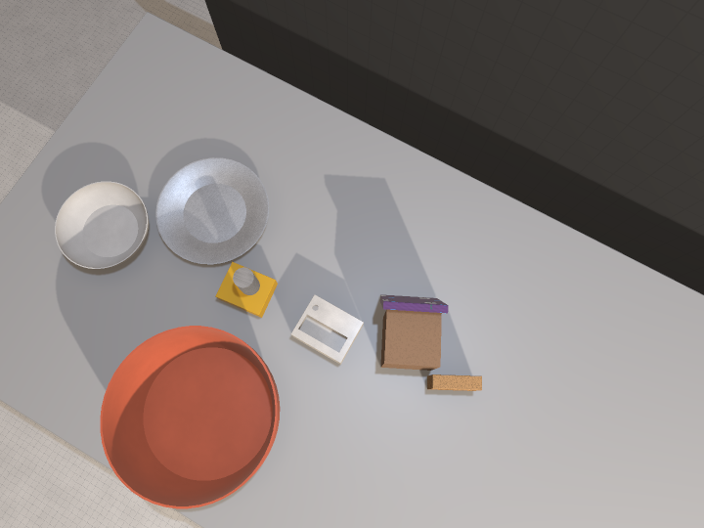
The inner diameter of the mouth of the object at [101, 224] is 5.7 in.
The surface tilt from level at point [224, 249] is 23 deg.
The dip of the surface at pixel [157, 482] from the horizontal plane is 78 deg.
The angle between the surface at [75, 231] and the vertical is 51 deg.
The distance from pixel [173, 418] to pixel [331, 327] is 11.0 in.
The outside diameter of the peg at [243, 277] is 1.2 in.
